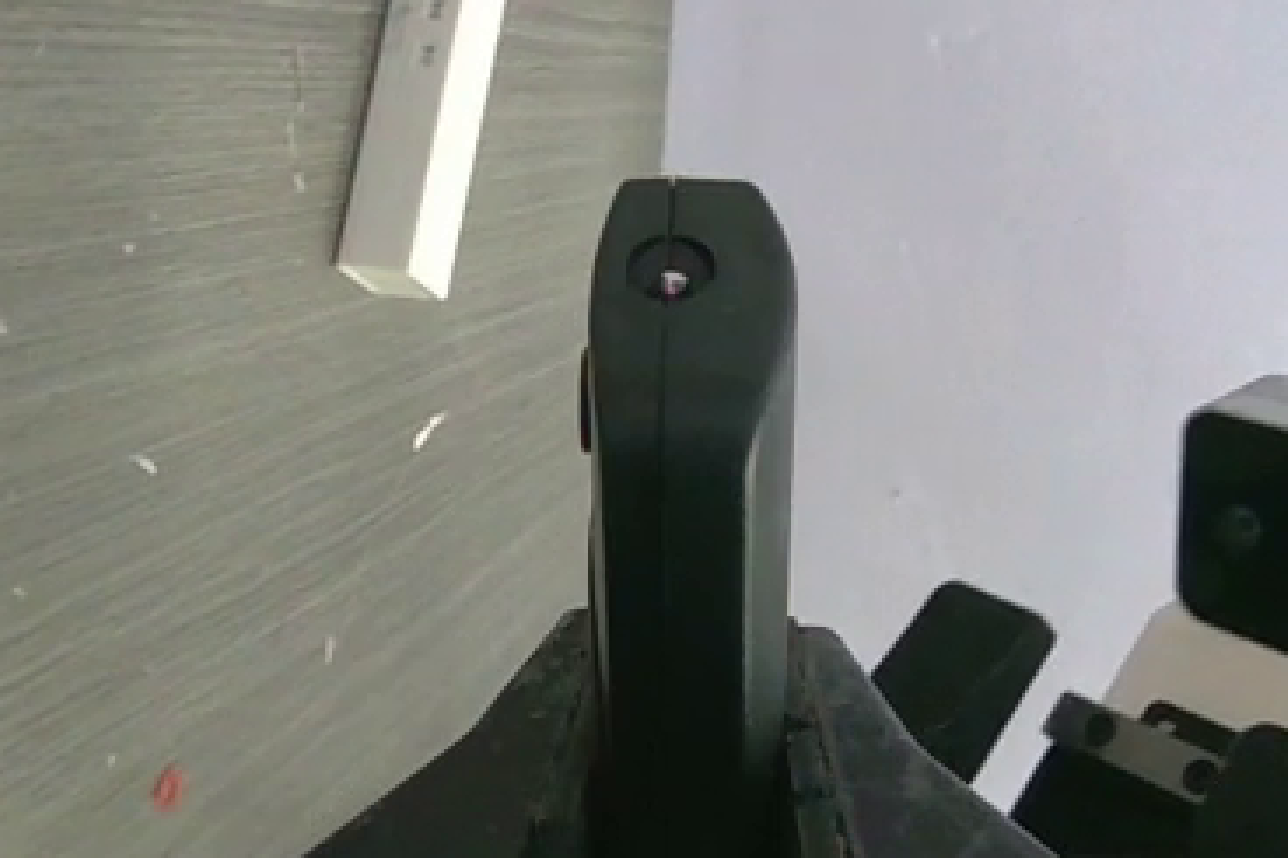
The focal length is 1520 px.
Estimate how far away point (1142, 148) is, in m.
0.742
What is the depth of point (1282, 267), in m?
0.742
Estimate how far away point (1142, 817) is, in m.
0.248
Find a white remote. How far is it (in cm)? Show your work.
Location: (435, 40)
Edge pixels: (382, 31), (495, 54)
Span in pixels = sqrt((495 - 382)**2 + (54 - 31)**2) = 115 px
Actual span ~ 3.4 cm
Distance from the camera = focal length * actual span / span in pixels = 1520 * 3.4 / 115 = 44.9 cm
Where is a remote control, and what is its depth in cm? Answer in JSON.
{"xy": [687, 411], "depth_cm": 9.0}
